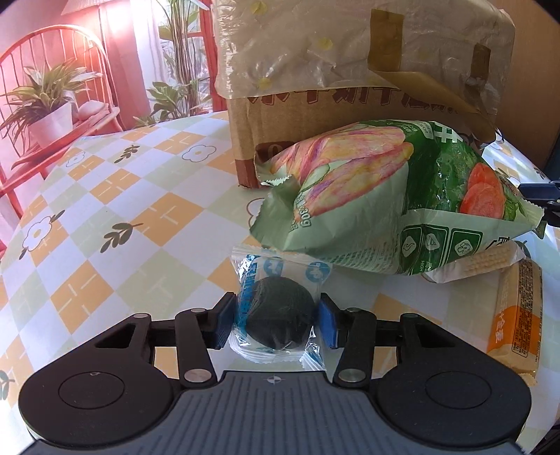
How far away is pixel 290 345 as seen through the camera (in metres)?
0.119

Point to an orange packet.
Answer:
[514,308]

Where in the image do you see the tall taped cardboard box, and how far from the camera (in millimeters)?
(350,53), 151 millimeters

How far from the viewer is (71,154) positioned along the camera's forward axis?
355 millimetres

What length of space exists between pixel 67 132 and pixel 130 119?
0.740 ft

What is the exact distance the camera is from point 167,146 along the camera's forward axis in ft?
1.056

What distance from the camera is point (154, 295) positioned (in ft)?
0.578

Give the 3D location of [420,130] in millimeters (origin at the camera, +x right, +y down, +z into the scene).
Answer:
(73, -53, 109)

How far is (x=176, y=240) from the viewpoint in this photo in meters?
0.211

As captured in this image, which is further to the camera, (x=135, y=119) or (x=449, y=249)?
(x=135, y=119)

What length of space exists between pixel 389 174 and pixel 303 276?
63mm

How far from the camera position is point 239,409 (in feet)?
0.158

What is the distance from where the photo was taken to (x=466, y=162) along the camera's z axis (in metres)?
0.109

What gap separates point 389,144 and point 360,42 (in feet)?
0.356

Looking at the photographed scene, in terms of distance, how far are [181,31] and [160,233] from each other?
85.7 centimetres

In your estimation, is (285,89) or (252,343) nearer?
(252,343)

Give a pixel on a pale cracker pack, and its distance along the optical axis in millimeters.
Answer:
(490, 261), 146 millimeters

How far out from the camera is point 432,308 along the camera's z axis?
0.527 feet

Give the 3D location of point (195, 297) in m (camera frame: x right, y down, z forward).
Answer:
(-0.056, 0.043, 0.176)

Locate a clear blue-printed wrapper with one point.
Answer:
(278, 324)

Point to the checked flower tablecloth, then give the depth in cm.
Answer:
(122, 210), 23.9 cm

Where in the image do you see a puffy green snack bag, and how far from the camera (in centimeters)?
(395, 196), 10.2 centimeters

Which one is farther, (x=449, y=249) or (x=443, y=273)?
(x=443, y=273)
